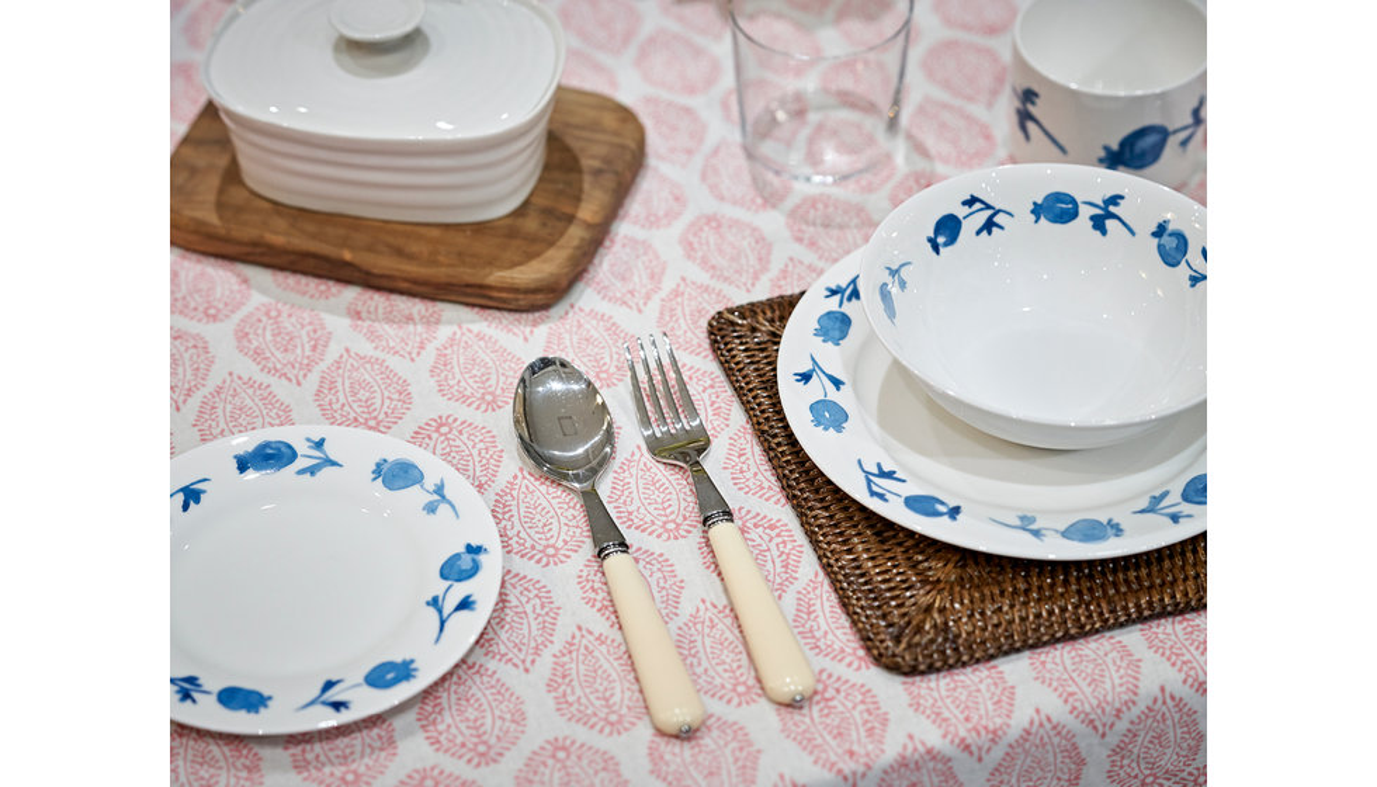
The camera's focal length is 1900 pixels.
**Question:** Along the viewing direction, how far away is the silver fork at (720, 526)? A rough figure will do.
**Answer:** 880 millimeters.

**Question:** what's the real distance the white dinner plate at (968, 460) to the silver fork at (720, 526)
A rough figure will do.
**Answer:** 124 millimeters.

**Question:** the depth at the rattan placemat at (928, 572)? A rough figure will do.
**Answer:** 867 millimeters.

**Question:** which is nearer, the surface at (966, 110) or the white dinner plate at (968, 460)
**Answer:** The white dinner plate at (968, 460).

